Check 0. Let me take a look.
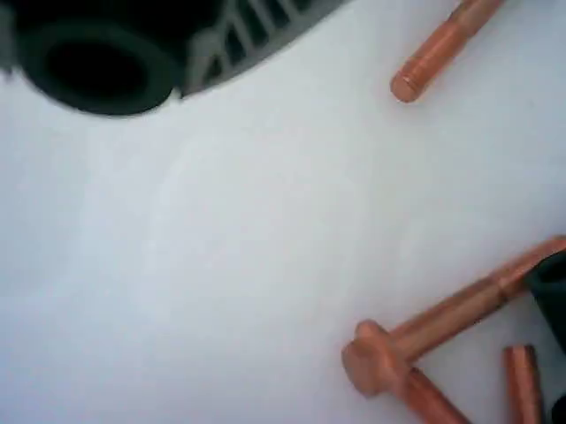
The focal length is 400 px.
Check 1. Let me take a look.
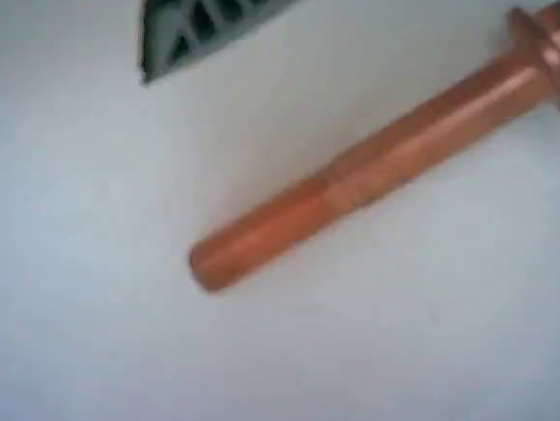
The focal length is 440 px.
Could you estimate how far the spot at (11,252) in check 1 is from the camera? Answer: About 174 millimetres.
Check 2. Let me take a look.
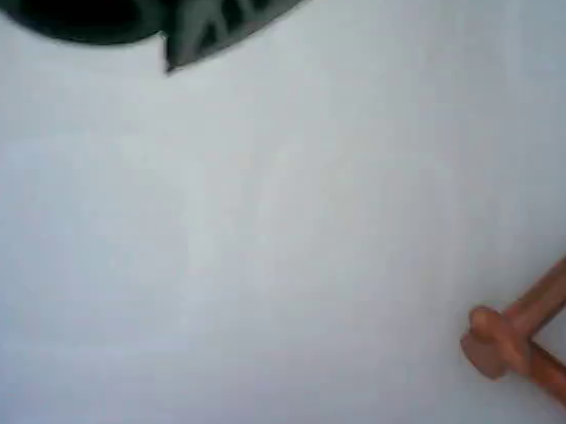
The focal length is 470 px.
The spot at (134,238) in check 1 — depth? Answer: About 180 millimetres.
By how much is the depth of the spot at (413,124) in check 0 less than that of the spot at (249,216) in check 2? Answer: 61 millimetres.
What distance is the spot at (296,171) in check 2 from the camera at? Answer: About 270 millimetres.
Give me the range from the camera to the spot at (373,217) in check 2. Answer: About 271 millimetres.
